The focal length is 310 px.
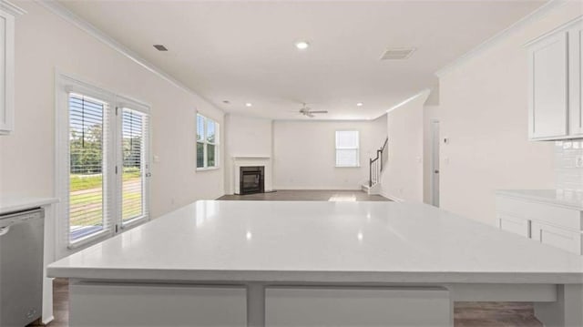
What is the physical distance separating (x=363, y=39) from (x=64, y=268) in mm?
3772

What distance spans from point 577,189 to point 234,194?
866 centimetres

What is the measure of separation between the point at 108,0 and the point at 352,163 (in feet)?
32.1

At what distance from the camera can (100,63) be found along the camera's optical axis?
3691 mm

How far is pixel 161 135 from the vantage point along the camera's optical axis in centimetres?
537

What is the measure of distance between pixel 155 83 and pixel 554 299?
5.45m

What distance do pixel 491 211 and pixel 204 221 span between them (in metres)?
3.90

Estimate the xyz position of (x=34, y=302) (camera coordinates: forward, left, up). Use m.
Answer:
(2.04, 1.68, -0.91)

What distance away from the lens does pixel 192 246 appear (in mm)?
931

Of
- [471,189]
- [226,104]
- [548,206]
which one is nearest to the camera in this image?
[548,206]

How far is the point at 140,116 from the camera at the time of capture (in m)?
4.66

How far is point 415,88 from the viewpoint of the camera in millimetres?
6359

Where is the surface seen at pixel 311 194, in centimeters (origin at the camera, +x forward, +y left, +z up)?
(1003, -63, -99)

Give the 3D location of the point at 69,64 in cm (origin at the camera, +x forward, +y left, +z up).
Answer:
(319, 226, 101)

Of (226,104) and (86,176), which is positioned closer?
(86,176)

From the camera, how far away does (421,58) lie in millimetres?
4496

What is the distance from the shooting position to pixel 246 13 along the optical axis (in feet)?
10.3

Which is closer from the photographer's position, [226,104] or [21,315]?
[21,315]

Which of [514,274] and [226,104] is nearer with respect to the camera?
[514,274]

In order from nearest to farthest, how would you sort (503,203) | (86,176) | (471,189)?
(503,203)
(86,176)
(471,189)

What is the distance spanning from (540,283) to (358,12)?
2.95 meters

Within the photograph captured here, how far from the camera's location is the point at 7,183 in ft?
8.14

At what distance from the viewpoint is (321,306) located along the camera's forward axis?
741 mm
